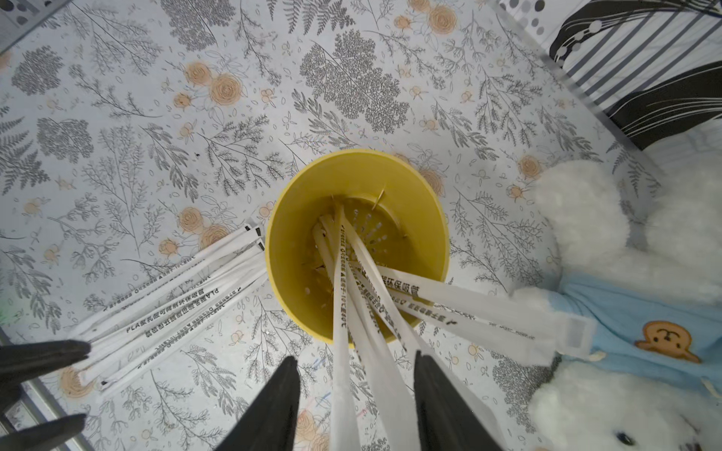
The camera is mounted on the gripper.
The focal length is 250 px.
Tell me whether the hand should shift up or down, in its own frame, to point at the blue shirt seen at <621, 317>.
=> down
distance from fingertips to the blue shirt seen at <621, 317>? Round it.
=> ~0.29 m
